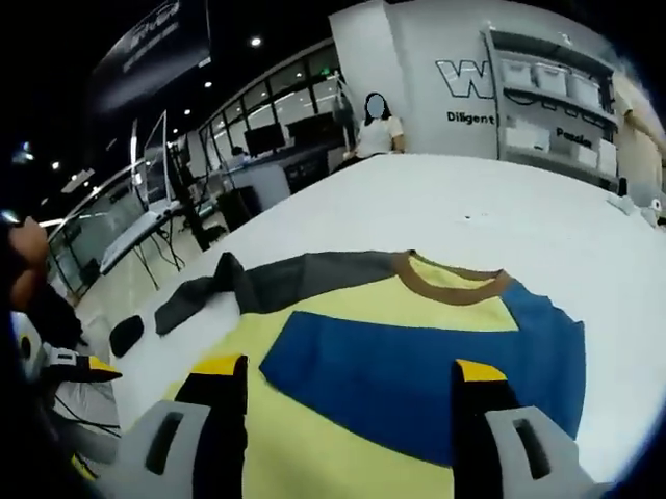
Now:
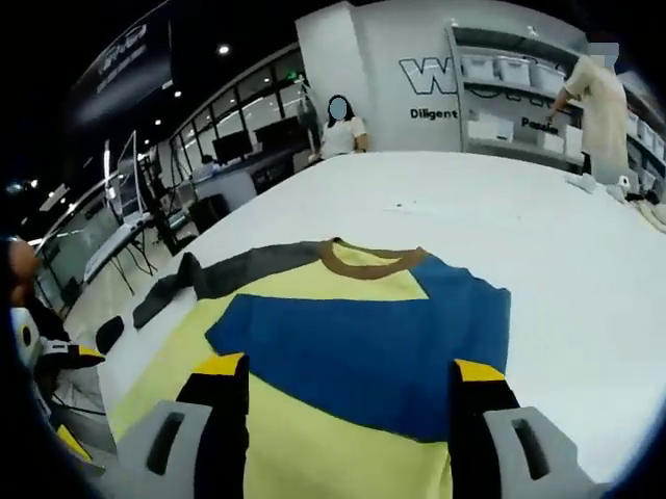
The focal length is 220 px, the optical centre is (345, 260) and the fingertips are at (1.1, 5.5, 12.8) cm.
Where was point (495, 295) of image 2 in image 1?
[573, 329]
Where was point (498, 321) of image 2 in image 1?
[577, 359]
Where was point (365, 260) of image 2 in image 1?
[450, 281]
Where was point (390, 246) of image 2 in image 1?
[470, 266]
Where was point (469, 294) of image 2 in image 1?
[552, 327]
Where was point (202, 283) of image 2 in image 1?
[247, 291]
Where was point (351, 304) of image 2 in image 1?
[438, 333]
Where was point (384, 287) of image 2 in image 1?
[474, 315]
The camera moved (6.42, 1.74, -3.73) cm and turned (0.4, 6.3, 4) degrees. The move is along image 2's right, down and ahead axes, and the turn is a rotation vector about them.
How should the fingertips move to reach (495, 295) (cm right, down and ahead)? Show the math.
Match in image 1: (573, 329)
Lens distortion: too large to triangulate
Depth by eye ~ 17.8 cm
Right of the camera ~ 14.8 cm
Down from the camera ~ 3.5 cm
From the fingertips = (right, down, depth) - fingertips = (14.8, 3.5, 17.8) - (1.1, 5.5, 12.8) = (13.7, -2.0, 5.0) cm
If I closed now, would that point be between the fingertips? no
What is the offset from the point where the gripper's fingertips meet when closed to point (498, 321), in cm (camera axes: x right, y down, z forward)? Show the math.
Match in image 1: (577, 359)
Lens distortion: too large to triangulate
Depth by eye ~ 15.5 cm
Right of the camera ~ 13.6 cm
Down from the camera ~ 5.4 cm
From the fingertips = (right, down, depth) - fingertips = (13.6, 5.4, 15.5) - (1.1, 5.5, 12.8) = (12.5, -0.1, 2.7) cm
If I closed now, would that point be between the fingertips? no
